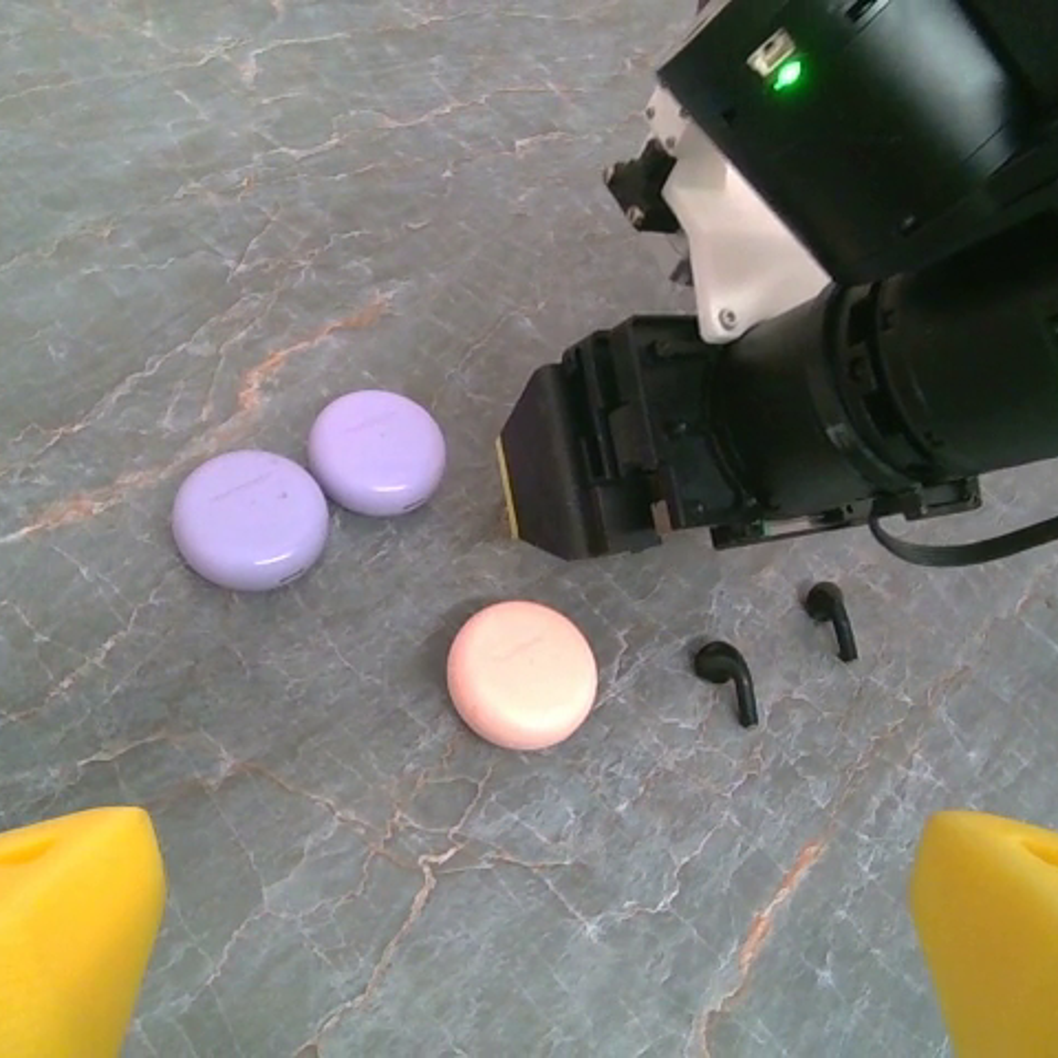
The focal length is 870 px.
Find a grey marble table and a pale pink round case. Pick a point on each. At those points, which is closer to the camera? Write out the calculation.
Grey marble table: pixel (54, 223), depth ~ 34.2 cm
Pale pink round case: pixel (523, 675), depth ~ 27.5 cm
Compare the depths: 27.5 < 34.2
Closer to the camera: pale pink round case
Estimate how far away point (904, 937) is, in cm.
28.6
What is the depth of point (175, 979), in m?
0.23
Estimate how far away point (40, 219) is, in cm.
34.1
